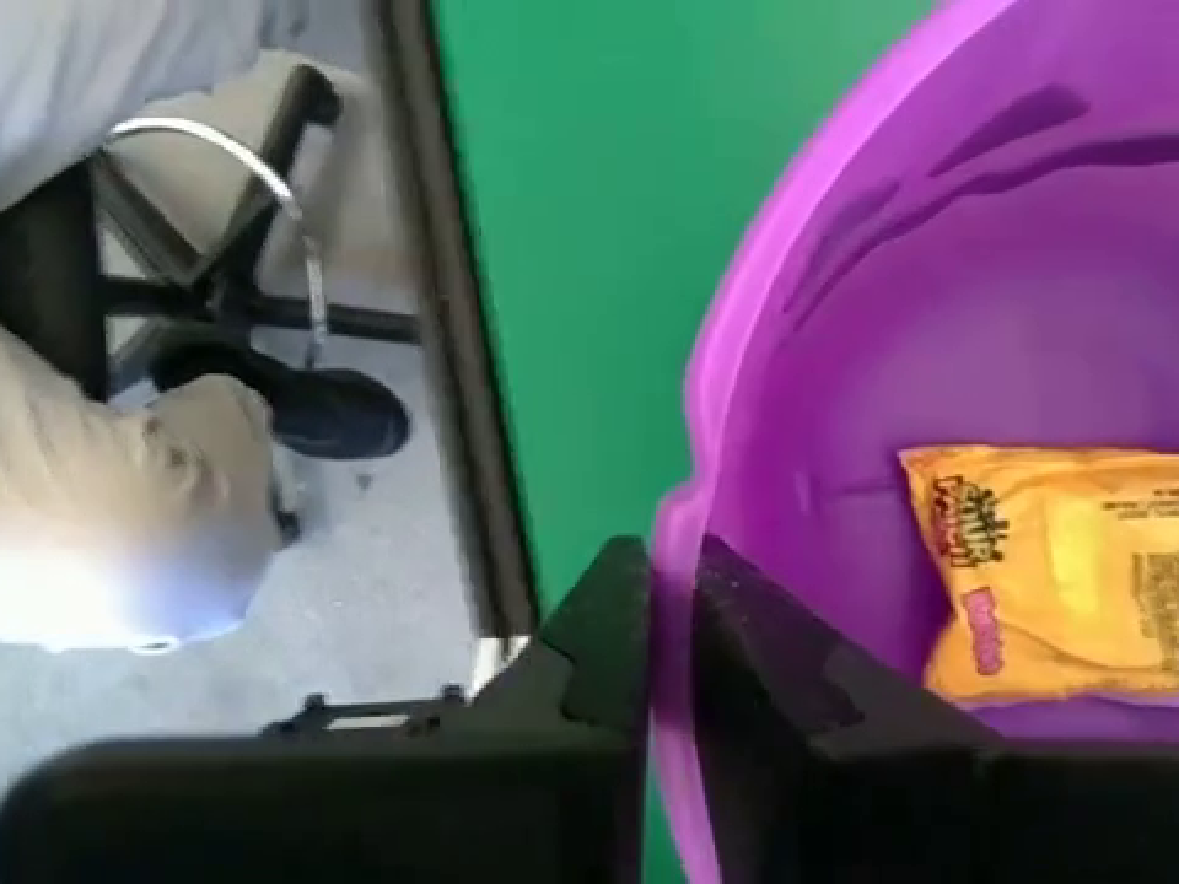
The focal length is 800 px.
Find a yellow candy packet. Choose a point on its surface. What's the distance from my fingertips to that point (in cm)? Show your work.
Where the fingertips would meet: pixel (669, 576), depth ≈ 10.9 cm
Yellow candy packet: pixel (1074, 551), depth ≈ 16.1 cm
Forward = object depth - fingertip depth = 16.1 - 10.9 = 5.2 cm
Right of the fingertips ≈ 8.8 cm
Down from the fingertips ≈ 0.4 cm
Total distance = √(forward² + right² + down²) = √(5.2² + 8.8² + 0.4²) = 10.2 cm
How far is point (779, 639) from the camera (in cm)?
7.2
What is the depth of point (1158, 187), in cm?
14.1
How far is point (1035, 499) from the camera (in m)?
0.16
